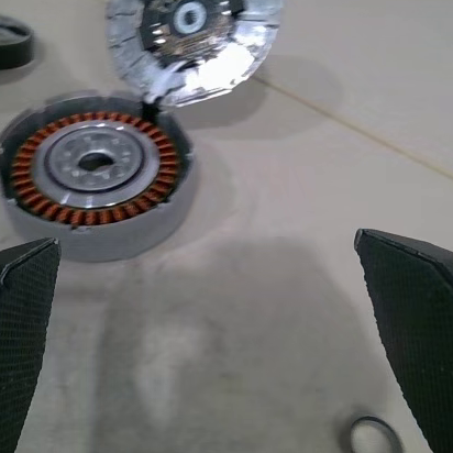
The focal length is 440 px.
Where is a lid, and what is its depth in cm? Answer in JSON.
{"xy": [192, 21], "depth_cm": 20.8}
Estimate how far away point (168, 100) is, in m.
0.221
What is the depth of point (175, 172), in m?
0.202
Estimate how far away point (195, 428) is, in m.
0.149
